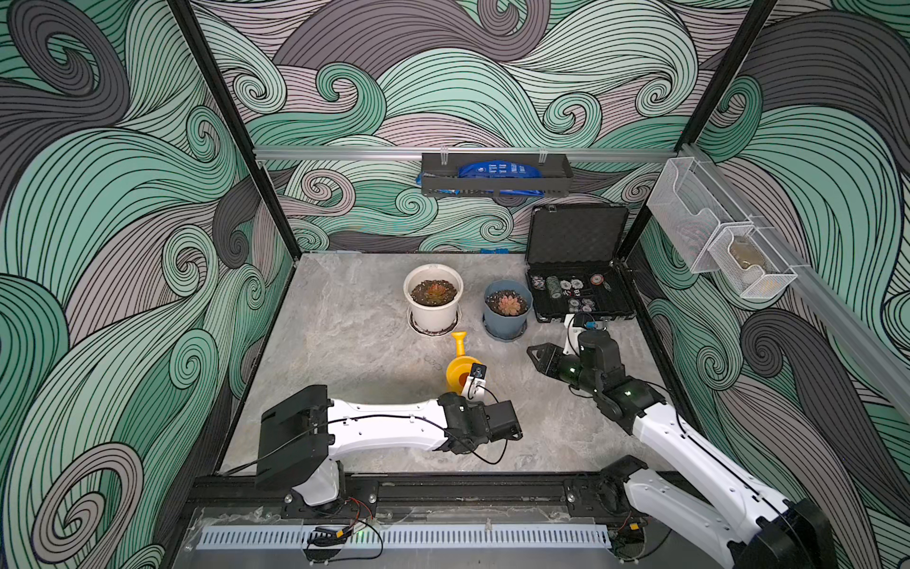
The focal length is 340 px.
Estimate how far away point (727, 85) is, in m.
0.821
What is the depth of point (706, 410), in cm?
88.9
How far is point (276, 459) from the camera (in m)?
0.423
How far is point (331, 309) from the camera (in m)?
1.079
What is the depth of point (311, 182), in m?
1.057
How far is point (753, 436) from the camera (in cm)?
75.6
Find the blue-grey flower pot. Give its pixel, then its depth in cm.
(503, 327), 98.2 cm
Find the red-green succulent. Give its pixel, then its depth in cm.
(434, 293), 98.0 cm
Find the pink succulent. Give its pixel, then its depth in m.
(505, 302), 0.965 m
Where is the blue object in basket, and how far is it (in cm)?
(491, 169), 94.3 cm
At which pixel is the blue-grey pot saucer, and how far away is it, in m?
(523, 330), 1.024 m
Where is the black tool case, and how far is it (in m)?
(571, 270), 1.138 m
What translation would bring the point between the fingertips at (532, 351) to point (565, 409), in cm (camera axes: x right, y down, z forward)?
9.8, 16.3, 6.3
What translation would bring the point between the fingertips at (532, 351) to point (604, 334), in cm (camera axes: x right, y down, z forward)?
8.7, -6.7, -18.0
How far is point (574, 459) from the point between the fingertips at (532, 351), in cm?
26.6
